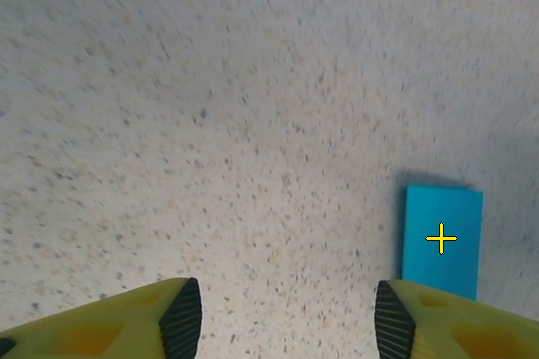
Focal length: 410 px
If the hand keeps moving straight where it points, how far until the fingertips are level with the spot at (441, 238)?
6.4 inches

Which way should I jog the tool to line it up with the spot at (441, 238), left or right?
Right

